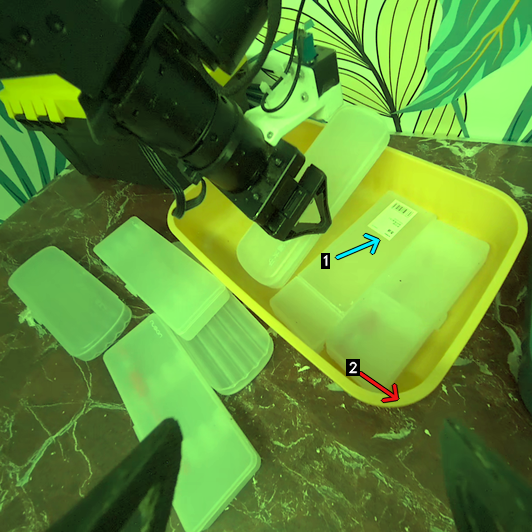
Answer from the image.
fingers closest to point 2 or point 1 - Point 2.
